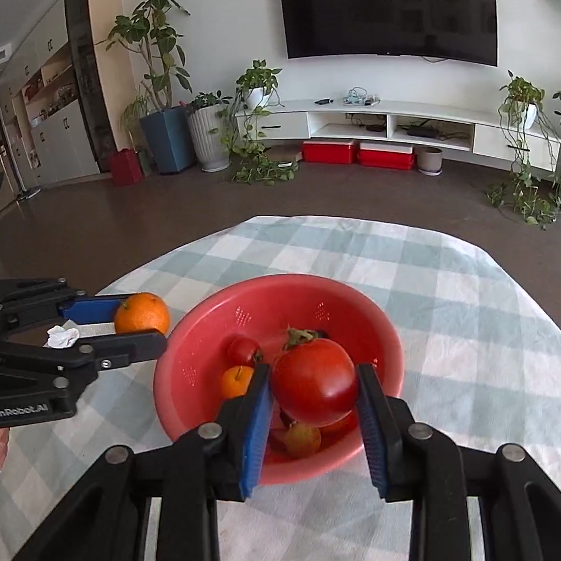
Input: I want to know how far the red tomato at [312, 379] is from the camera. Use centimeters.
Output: Looks like 10.3 cm.
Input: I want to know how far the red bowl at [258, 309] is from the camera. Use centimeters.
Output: Looks like 30.9 cm.
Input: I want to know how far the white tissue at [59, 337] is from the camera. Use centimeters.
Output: Looks like 31.0 cm.
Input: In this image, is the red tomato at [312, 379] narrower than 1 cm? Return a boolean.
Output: false
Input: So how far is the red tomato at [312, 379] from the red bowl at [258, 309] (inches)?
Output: It comes to 8.4 in.
